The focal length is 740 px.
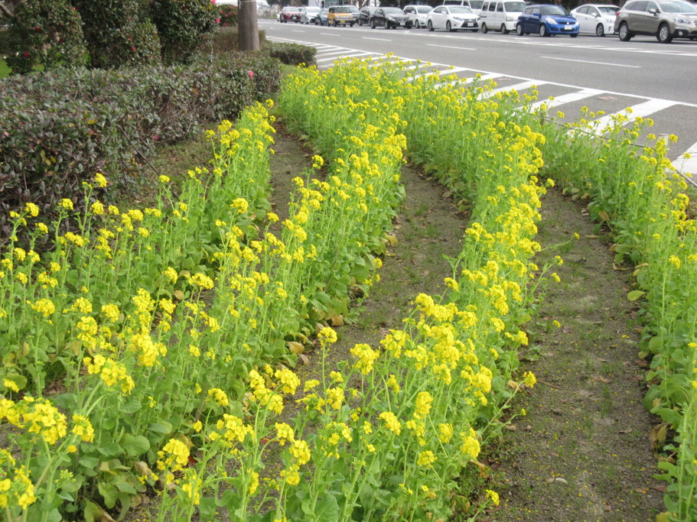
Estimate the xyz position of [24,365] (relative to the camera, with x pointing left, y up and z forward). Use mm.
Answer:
(1742, -564, 3938)

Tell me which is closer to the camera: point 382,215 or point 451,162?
point 382,215

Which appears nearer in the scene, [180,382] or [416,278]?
[180,382]

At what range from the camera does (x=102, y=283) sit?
4.32m

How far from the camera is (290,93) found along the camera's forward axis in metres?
10.4

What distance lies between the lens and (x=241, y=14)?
1411cm

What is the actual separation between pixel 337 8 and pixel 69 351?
156 feet

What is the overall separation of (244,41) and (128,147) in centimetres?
816

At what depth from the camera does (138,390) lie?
3172 mm

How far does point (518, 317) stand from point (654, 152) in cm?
383

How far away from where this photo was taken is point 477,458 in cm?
379

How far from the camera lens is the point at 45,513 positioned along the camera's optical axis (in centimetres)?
246

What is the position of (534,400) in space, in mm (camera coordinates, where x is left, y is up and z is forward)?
(-1077, -807, 4294)

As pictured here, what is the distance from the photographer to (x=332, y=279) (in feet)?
16.6

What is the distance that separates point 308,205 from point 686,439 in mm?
2752

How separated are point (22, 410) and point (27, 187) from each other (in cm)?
325

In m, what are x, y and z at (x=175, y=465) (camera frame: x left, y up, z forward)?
(0.57, -0.68, 2.43)

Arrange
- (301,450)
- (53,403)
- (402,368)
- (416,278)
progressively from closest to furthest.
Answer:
(301,450) → (53,403) → (402,368) → (416,278)

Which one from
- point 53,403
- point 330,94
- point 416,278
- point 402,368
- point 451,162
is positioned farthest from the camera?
point 330,94

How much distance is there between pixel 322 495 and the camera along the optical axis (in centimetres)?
283

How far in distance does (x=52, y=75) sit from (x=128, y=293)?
3995 mm

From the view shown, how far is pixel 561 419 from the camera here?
4.12m

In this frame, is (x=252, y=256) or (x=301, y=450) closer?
(x=301, y=450)
